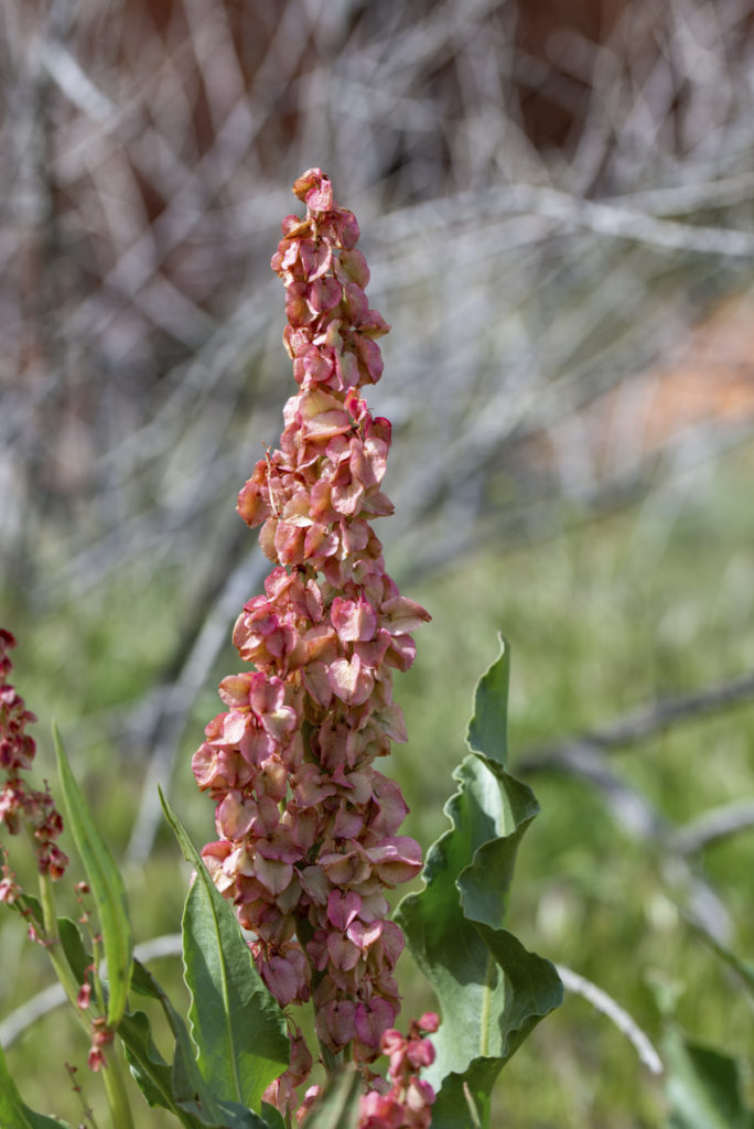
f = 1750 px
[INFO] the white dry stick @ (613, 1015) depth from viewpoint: 56.1 centimeters.
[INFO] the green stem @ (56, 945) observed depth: 43.0 centimeters.
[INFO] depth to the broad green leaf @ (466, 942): 49.4 centimeters.
